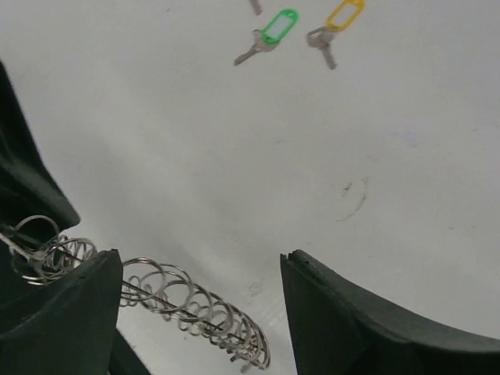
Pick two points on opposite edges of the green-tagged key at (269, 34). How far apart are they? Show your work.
Physical size ≈ 8.6 cm
Opposite edges: (234, 61), (298, 14)
Size in the image = √((298 - 234)² + (61 - 14)²) = 79 px
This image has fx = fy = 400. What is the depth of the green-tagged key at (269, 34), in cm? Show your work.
Depth = focal length · physical size / size in the image = 400 · 8.6 / 79 = 43.5 cm
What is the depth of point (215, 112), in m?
0.409
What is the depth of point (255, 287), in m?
0.339
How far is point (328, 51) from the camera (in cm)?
40.1
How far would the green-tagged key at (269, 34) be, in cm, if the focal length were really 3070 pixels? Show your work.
Depth = focal length · physical size / size in the image = 3070 · 8.6 / 79 = 334.2 cm
